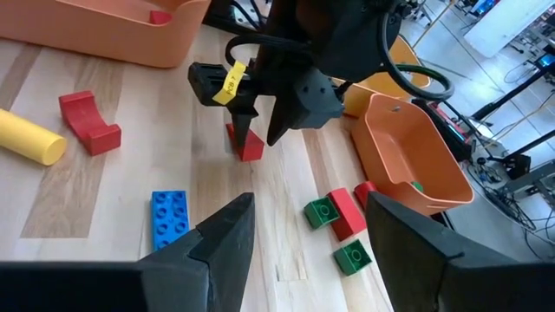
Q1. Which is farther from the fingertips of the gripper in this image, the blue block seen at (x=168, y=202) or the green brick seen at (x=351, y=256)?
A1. green brick

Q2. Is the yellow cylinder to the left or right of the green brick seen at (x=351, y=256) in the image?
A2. left

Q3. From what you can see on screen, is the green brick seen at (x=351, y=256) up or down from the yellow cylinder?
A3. down

